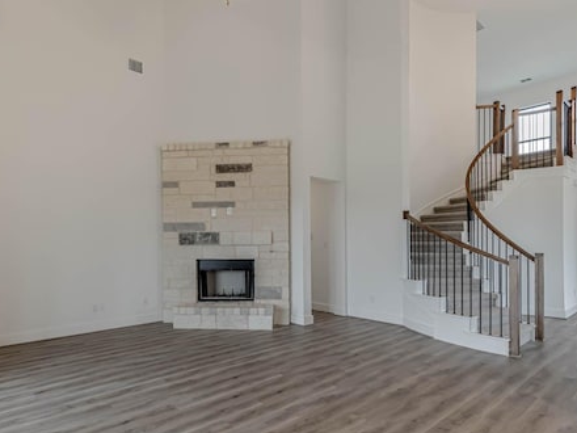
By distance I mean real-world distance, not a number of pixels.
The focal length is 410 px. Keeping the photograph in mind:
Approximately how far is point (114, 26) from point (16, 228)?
10.9 feet

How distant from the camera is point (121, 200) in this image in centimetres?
597

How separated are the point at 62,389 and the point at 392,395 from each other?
2.88 meters

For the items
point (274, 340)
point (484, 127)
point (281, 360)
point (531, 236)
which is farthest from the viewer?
point (484, 127)

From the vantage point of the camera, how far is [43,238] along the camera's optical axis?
16.7 ft

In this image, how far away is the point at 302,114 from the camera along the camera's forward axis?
6368mm

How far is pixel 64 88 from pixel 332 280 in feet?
16.8

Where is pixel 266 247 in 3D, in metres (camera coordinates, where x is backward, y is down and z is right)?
(-6.35, 0.48, -0.36)

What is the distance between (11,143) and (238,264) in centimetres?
350

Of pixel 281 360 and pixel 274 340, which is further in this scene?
pixel 274 340

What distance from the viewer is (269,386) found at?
362 cm

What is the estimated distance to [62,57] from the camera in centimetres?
540

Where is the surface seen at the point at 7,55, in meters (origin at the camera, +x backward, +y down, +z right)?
(-4.86, -2.02, -3.53)

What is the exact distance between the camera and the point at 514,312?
15.8 feet

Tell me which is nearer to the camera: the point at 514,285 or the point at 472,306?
the point at 514,285

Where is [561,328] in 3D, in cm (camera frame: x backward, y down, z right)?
(-644, 165, 394)

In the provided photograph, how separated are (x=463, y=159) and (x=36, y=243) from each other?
303 inches

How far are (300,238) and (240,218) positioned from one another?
986 millimetres

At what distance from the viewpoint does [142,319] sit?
6.09 metres

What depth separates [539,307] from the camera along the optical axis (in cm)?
556

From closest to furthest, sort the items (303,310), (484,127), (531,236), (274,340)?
(274,340), (303,310), (531,236), (484,127)

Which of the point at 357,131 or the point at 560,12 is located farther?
the point at 560,12

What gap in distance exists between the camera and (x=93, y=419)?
111 inches
